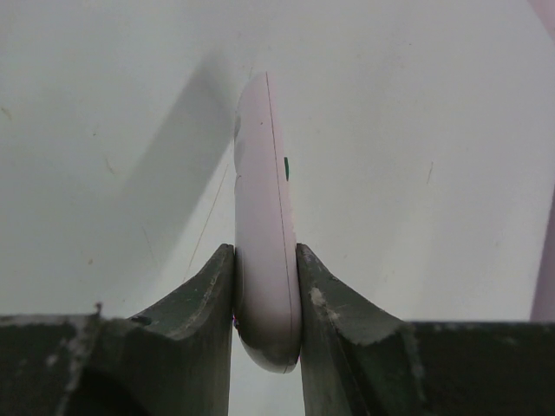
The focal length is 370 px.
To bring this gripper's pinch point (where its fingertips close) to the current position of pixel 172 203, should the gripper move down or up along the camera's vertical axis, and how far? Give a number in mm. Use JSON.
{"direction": "up", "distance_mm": 21}

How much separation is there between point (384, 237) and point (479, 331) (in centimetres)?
30.1

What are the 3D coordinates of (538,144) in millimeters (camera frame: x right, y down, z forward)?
(339, -83, 490)

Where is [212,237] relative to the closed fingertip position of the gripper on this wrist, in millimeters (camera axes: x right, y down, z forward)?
(-37, 1, 90)

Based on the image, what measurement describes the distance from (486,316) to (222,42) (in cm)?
38.0

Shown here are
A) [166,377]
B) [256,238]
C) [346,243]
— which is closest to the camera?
[166,377]

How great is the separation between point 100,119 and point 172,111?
0.043 meters

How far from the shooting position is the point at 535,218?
0.475m

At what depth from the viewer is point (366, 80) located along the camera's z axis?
32.2cm

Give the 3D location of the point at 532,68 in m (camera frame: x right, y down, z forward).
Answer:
(0.330, -0.181, 0.489)

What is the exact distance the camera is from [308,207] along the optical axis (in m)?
0.282

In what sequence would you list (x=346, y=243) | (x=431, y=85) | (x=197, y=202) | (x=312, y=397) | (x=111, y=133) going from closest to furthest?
(x=312, y=397) → (x=111, y=133) → (x=197, y=202) → (x=346, y=243) → (x=431, y=85)

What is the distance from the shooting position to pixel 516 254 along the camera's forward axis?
1.459ft

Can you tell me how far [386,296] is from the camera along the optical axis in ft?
1.057

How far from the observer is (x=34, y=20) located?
0.190 metres

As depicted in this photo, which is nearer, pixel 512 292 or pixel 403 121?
pixel 403 121

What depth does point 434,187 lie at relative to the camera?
0.366 metres

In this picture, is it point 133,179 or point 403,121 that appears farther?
point 403,121

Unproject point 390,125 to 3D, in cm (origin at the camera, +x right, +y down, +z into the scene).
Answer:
(10.1, -7.4, 33.7)

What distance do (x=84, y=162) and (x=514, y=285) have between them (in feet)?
1.526

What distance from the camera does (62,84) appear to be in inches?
7.73

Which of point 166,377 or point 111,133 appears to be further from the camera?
point 111,133

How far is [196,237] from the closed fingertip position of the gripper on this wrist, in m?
0.096

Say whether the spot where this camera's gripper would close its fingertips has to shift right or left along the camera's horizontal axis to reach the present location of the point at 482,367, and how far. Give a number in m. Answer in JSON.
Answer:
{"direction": "right", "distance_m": 0.022}

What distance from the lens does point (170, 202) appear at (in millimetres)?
225

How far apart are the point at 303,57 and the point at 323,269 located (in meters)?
0.220

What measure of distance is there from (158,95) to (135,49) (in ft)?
0.095
